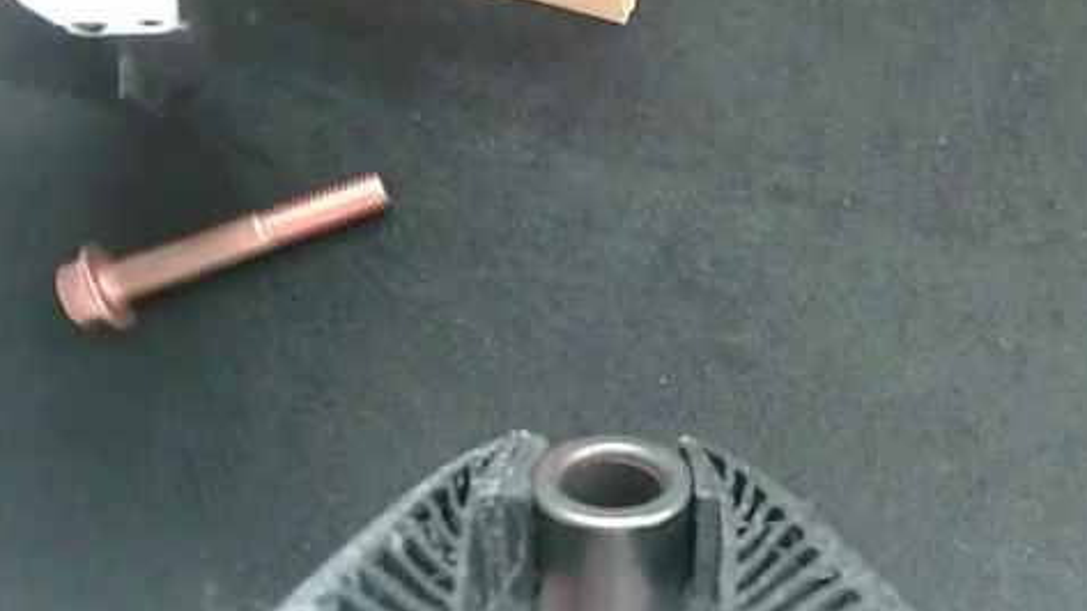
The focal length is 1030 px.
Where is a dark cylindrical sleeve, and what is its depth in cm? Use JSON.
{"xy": [607, 607], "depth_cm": 12.0}
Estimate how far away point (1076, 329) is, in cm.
24.9
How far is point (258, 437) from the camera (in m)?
0.246
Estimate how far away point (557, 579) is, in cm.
12.0
